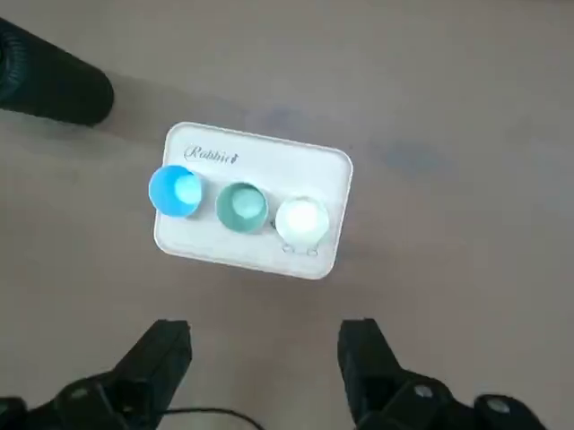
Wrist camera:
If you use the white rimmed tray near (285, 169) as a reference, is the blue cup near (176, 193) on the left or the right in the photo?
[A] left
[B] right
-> [A]
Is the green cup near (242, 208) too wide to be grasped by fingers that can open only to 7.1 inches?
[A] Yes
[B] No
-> [B]
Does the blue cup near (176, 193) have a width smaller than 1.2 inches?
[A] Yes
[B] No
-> [B]
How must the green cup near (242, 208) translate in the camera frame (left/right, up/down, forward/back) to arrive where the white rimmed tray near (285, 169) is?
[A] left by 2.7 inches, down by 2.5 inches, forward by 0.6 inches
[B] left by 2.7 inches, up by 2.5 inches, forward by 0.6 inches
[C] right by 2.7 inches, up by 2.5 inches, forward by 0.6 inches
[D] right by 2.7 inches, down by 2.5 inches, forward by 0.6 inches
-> [C]
